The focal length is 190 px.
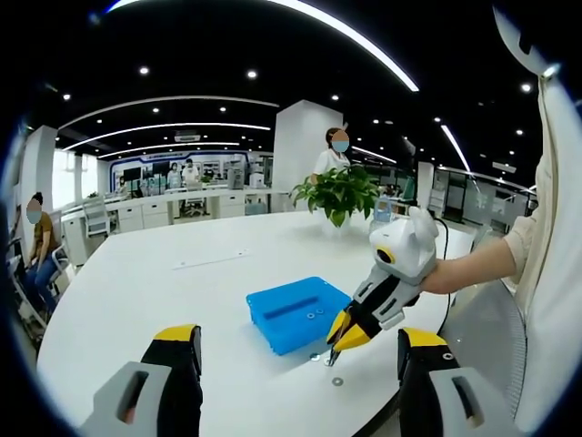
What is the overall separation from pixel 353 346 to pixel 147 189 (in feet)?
19.493

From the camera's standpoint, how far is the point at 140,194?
382.4 centimetres

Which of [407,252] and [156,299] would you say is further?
[156,299]

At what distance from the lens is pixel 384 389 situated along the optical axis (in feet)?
0.618

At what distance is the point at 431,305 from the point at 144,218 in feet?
9.408

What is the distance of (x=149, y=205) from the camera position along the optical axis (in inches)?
74.97

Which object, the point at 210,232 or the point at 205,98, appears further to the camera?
the point at 205,98

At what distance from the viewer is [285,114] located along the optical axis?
322.2 centimetres

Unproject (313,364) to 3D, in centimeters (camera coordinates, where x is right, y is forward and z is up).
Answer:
(1.8, 24.4, -19.6)

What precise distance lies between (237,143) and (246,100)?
2.214 m

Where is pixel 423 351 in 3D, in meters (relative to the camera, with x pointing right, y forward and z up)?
(0.058, 0.065, -0.056)

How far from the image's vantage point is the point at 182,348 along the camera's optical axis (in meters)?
0.068

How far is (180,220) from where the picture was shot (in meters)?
3.797

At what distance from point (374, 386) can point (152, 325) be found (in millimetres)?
402

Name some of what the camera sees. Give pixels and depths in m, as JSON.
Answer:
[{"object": "potted plant", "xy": [341, 193], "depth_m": 0.730}, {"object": "container", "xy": [283, 310], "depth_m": 0.361}]

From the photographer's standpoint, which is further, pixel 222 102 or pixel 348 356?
pixel 222 102

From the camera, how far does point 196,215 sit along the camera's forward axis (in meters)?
4.395

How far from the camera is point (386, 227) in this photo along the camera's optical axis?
21.0 centimetres
